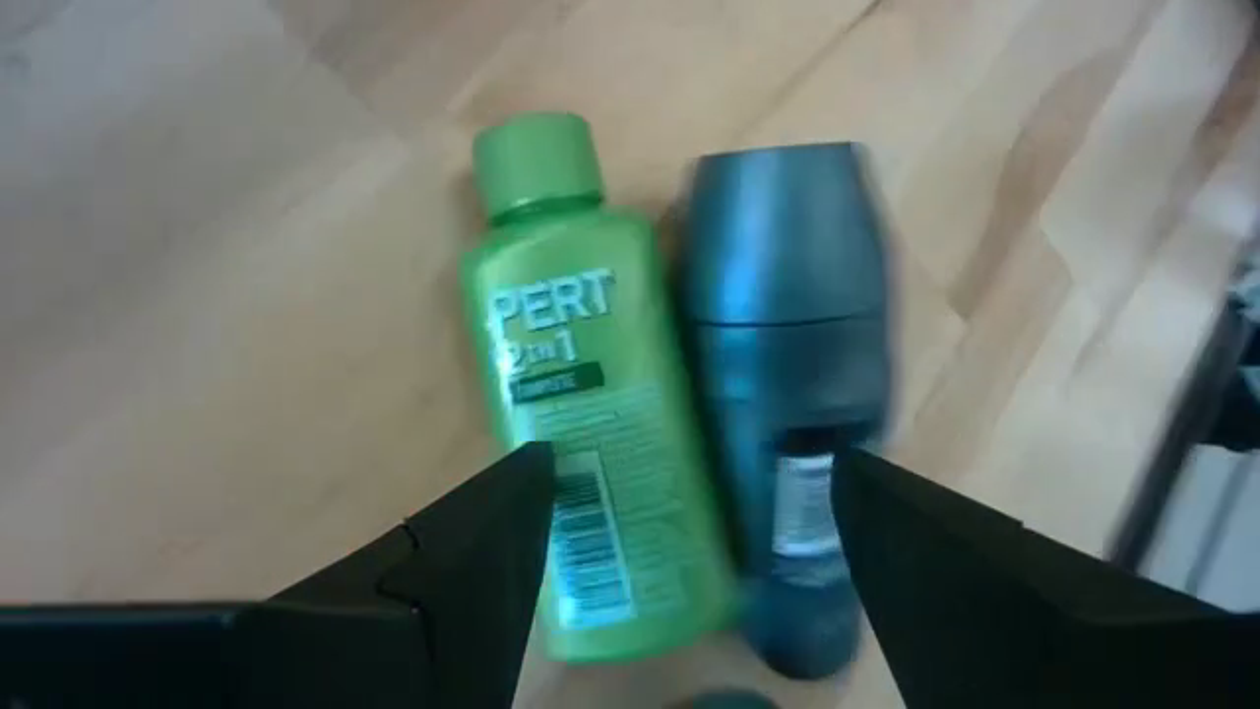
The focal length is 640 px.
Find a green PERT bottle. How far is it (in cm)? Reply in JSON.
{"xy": [587, 392], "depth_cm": 11.7}
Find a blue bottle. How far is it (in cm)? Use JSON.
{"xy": [784, 274], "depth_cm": 12.7}
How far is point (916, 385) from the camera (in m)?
0.19
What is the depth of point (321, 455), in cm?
12.5
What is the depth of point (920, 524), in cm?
7.9
